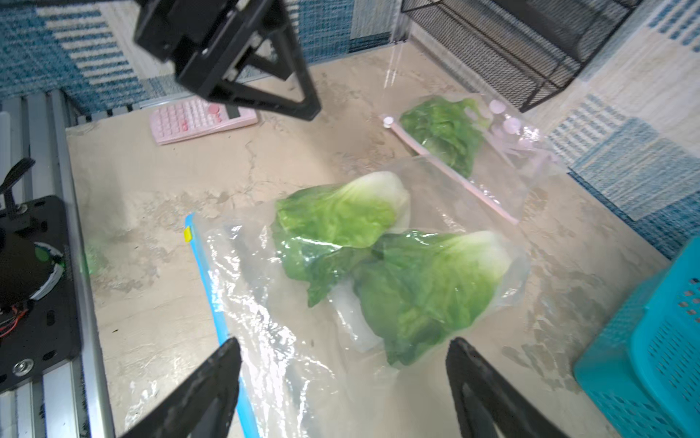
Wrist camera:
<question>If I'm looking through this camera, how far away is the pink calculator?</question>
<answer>approx. 15.5 inches</answer>
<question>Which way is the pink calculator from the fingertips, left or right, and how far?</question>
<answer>left 10.1 inches</answer>
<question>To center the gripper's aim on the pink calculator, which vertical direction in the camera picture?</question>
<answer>up</answer>
